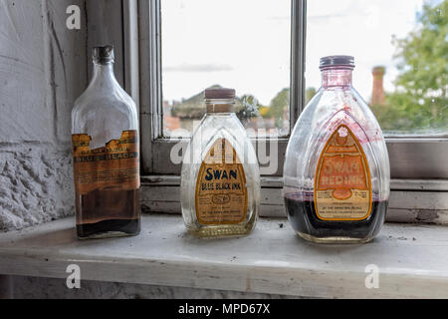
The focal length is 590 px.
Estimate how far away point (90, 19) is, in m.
0.735
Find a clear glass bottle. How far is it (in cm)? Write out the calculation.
Pixel: (106, 156)
Edge pixels: (102, 48), (108, 235)
Apparent size = √((108 - 102)² + (235 - 48)²) = 187 px
True size ≈ 19.8 cm
Distance = focal length × true size / apparent size = 590 × 19.8 / 187 = 62.5 cm
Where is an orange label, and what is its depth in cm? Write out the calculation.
Pixel: (342, 179)
Edge pixels: (342, 125), (343, 220)
Apparent size = √((343 - 342)² + (220 - 125)²) = 95 px
True size ≈ 9.6 cm
Distance = focal length × true size / apparent size = 590 × 9.6 / 95 = 59.6 cm
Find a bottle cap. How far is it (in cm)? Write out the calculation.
Pixel: (337, 62)
Edge pixels: (321, 62), (353, 62)
Apparent size = 353 - 321 = 32 px
True size ≈ 3.3 cm
Distance = focal length × true size / apparent size = 590 × 3.3 / 32 = 60.8 cm
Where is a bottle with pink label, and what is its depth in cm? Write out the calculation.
Pixel: (337, 163)
Edge pixels: (336, 241), (337, 56)
Apparent size = √((337 - 336)² + (241 - 56)²) = 185 px
True size ≈ 18.8 cm
Distance = focal length × true size / apparent size = 590 × 18.8 / 185 = 60.0 cm
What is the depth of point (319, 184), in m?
0.595
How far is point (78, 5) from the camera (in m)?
0.723
